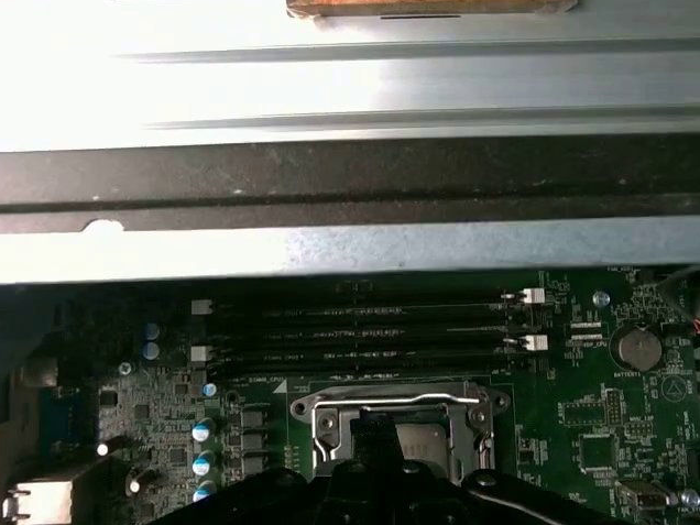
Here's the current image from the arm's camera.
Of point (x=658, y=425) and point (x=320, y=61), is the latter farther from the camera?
yep
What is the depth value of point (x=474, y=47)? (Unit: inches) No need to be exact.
10
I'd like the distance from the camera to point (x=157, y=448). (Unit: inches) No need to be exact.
8
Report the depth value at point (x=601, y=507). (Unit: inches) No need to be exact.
8
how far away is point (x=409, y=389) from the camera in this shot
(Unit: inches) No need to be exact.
8
